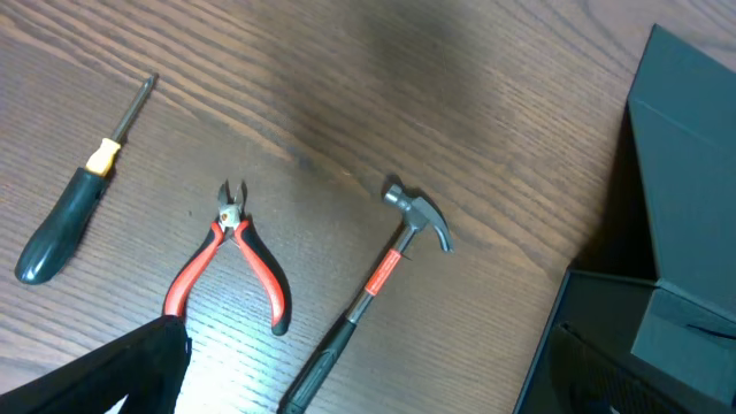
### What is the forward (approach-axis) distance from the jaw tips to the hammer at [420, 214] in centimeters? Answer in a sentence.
It's 17.6 centimetres.

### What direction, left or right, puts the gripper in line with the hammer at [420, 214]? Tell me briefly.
right

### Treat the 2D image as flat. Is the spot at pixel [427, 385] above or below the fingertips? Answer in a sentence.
In the 2D image, the spot at pixel [427, 385] is below the fingertips.

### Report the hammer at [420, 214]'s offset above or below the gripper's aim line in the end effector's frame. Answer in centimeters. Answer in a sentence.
The TCP, moving up or down in the tool frame to center on the hammer at [420, 214], needs to go 5.4 centimetres down.

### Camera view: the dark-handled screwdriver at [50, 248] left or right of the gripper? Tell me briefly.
Left, that's it.

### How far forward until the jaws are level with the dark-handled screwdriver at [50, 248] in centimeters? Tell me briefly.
Looks like 12.0 centimetres.

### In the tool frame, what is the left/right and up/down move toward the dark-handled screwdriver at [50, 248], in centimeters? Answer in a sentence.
You'd move 19.5 centimetres to the left and 4.9 centimetres down.

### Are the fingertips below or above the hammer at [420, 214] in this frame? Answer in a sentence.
The fingertips appear below the hammer at [420, 214] in the frame.

